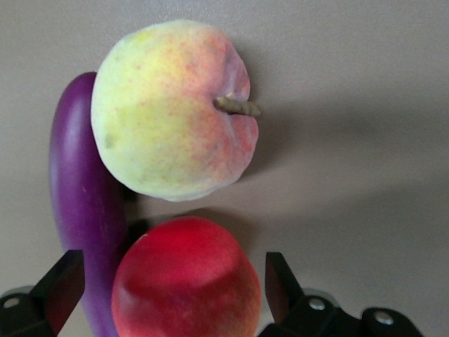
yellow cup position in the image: No yellow cup visible.
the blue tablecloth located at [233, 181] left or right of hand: Can't see any blue tablecloth.
the eggplant located at [82, 194] left or right of hand: left
